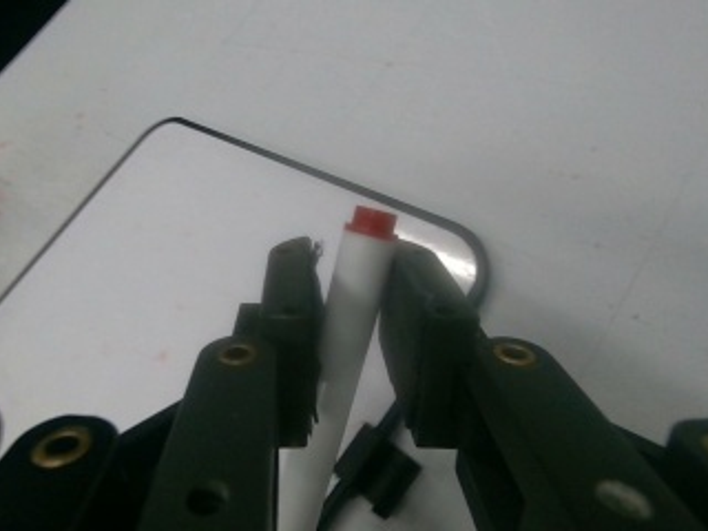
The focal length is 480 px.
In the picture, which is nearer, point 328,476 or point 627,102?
point 328,476

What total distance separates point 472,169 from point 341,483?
0.11m

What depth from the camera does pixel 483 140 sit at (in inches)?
6.83

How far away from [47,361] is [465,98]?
20.1 centimetres

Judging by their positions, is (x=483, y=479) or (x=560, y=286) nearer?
(x=483, y=479)

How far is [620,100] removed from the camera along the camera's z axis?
0.16 meters

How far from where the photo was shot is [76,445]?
56 millimetres

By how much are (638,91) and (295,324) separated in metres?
0.15

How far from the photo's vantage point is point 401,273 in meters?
0.09

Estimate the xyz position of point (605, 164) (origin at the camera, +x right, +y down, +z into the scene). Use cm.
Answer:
(7.5, -3.0, 15.2)

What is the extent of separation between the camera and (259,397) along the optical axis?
6.1cm

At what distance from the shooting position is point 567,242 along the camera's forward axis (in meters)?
0.14

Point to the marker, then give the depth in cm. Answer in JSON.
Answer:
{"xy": [352, 321], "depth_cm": 9.1}

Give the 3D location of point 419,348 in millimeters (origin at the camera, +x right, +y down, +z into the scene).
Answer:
(10, 13, 76)

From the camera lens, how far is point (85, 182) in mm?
258

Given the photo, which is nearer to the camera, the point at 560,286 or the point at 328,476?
the point at 328,476

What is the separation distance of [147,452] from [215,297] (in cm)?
11.7

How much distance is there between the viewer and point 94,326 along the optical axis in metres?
0.19
